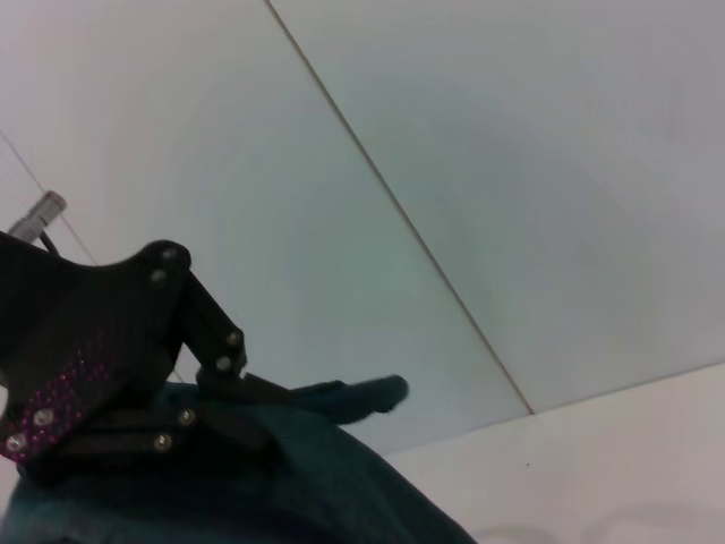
**How far away from the viewer does the spot at (648, 296) sit? Answer in centimetres. Return JSON.**
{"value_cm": 45.6}

**What's the range from the camera to the spot at (570, 257)? Answer in centimetres. Return JSON.**
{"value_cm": 47.0}

**How far do you reckon the spot at (617, 377) is from the spot at (570, 257)? Answer in centimetres. Return JSON.**
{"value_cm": 9.7}

**The spot at (537, 484) is how far from the camera? Answer in centimetres. Return JSON.**
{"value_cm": 48.0}

**Please report the distance between the lens and the spot at (588, 71). Answer in centimetres. Return JSON.**
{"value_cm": 41.5}

**What's the distance between the spot at (273, 338) and the spot at (224, 116)? Answer in centimetres. Return JSON.**
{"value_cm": 20.9}

